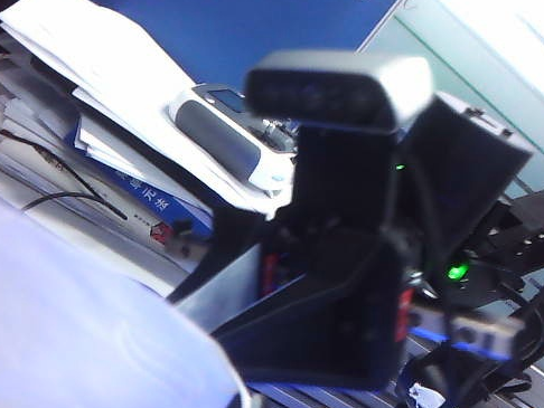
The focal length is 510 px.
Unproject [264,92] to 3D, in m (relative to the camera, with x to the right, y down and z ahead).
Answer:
(-0.003, -0.044, 0.201)

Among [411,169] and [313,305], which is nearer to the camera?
[313,305]

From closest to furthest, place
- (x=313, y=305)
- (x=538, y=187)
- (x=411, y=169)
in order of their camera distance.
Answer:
(x=313, y=305), (x=411, y=169), (x=538, y=187)

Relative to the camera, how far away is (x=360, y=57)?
0.189m

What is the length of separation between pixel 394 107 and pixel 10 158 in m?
0.426

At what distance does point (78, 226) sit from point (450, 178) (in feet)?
1.211

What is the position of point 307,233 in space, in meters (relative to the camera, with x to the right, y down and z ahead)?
(0.016, 0.013, 0.225)

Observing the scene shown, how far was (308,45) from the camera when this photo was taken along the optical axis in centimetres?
69.5

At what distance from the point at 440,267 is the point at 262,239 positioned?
0.106 metres

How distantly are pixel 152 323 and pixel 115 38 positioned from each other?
53.7cm

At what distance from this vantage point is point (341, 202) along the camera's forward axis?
0.713 feet

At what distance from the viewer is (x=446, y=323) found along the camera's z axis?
0.191 m

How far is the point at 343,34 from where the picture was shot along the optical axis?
0.690 m

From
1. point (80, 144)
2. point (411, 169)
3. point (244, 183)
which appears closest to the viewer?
point (411, 169)

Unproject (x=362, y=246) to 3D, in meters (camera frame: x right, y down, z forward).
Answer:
(0.034, 0.016, 0.189)

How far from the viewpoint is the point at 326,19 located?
26.82 inches

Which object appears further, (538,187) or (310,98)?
(538,187)

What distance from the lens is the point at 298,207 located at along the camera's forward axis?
0.230 metres

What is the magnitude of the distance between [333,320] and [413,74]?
9.8cm

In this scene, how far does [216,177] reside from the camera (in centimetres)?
51.3

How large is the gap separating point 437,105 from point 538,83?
62.5 centimetres

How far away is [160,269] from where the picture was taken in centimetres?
53.4

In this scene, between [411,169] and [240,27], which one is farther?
[240,27]
